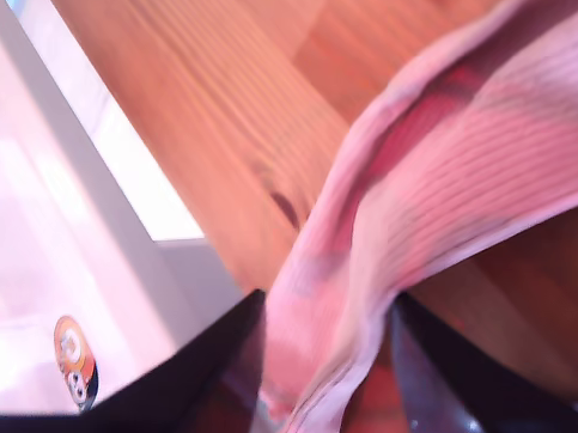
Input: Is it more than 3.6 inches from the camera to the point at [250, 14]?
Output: yep
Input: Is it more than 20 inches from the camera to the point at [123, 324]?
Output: nope
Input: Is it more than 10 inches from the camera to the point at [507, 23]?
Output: nope
